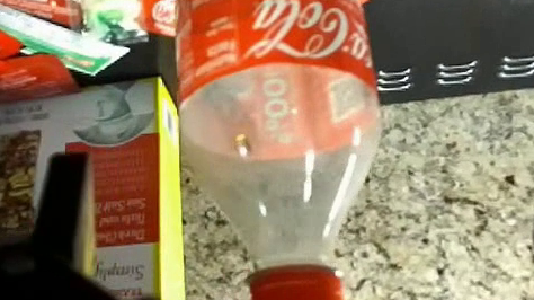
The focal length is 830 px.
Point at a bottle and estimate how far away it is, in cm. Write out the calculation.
Position in the image: (273, 42)
Endpoints: (180, 98), (376, 88)
Apparent size = √((376 - 180)² + (98 - 88)²) = 196 px
Physical size ≈ 6.7 cm
Distance from the camera = focal length × physical size / apparent size = 830 × 6.7 / 196 = 28.4 cm
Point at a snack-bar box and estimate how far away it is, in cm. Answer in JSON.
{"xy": [112, 121], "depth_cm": 53.5}
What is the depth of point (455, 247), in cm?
60.8
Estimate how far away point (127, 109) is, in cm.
53.8
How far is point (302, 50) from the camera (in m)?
0.273
